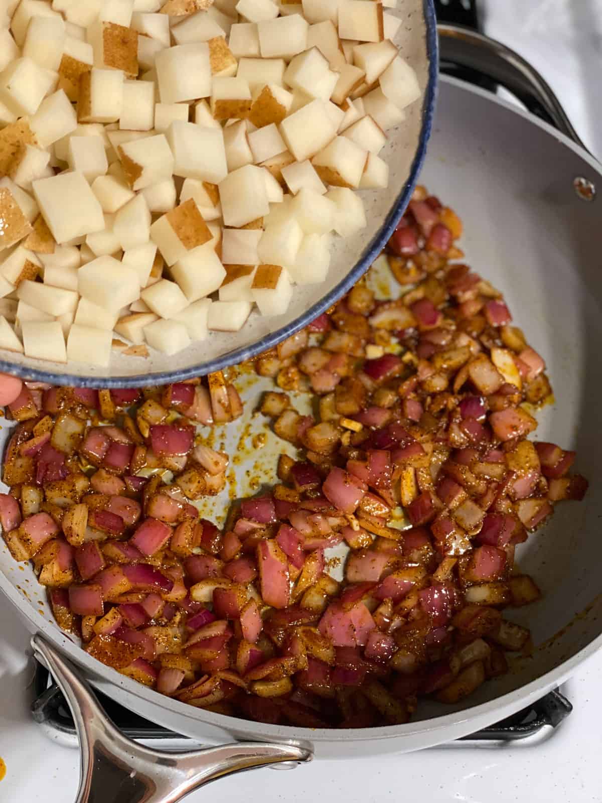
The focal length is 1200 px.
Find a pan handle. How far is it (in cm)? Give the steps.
Pixel: (505, 73)
Edges: (437, 25), (587, 148)
Size in the image = √((587 - 437)² + (148 - 25)²) = 194 px
Actual size ≈ 9.5 cm
Distance from the camera = focal length × actual size / size in the image = 1200 × 9.5 / 194 = 58.8 cm
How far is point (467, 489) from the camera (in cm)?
52.7
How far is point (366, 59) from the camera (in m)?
0.47
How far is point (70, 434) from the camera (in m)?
0.53
